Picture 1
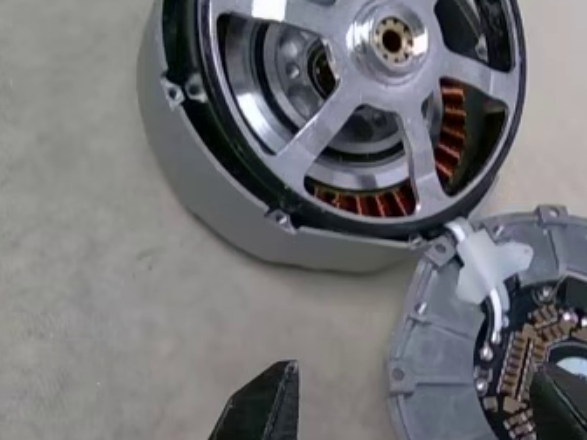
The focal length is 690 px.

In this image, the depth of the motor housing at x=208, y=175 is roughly 14.4 cm.
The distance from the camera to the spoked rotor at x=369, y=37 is 14.5 cm.
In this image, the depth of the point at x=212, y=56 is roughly 13.7 cm.
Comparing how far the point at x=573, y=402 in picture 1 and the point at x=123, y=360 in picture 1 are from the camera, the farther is the point at x=123, y=360 in picture 1.
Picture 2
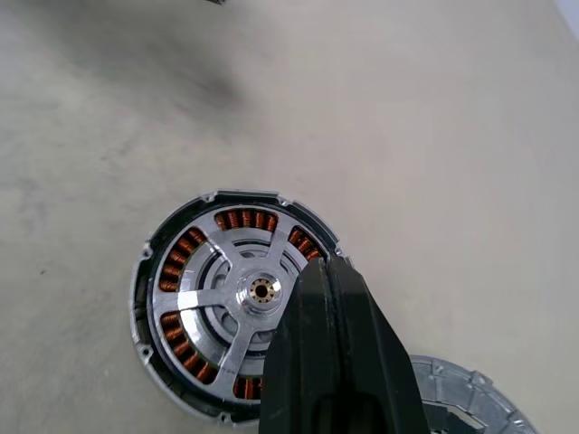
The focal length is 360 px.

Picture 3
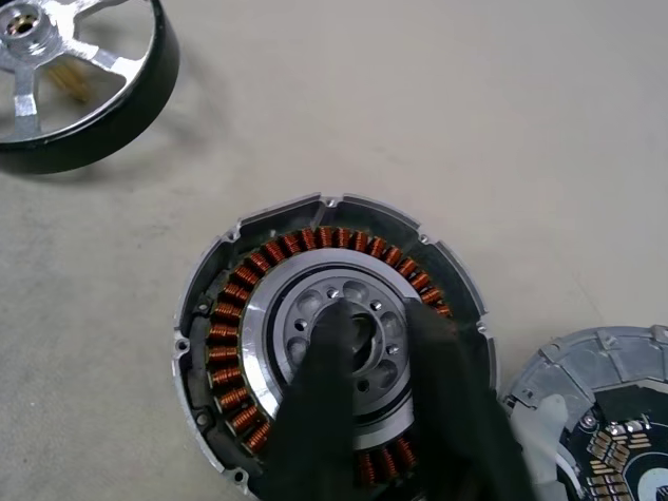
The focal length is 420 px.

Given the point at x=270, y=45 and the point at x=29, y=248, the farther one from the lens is the point at x=270, y=45.
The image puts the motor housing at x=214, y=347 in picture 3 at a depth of 10.7 cm.
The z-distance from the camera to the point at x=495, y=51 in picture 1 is 16.5 cm.
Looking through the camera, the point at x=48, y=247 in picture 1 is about 14.9 cm away.
